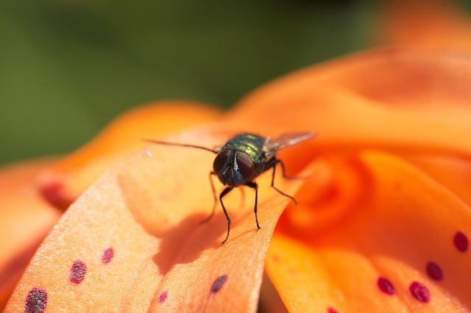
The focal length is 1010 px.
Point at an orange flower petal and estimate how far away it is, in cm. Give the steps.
Position in the image: (156, 240)
Edges: (17, 286), (299, 183)
Size in the image = √((299 − 17)² + (286 − 183)²) = 300 px
Physical size ≈ 2.0 cm
Depth = focal length × physical size / size in the image = 1010 × 2.0 / 300 = 6.7 cm
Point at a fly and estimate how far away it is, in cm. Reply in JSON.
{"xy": [246, 163], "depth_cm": 7.4}
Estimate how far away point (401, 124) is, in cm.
7.4
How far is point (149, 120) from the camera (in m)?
0.103
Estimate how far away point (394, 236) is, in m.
0.072
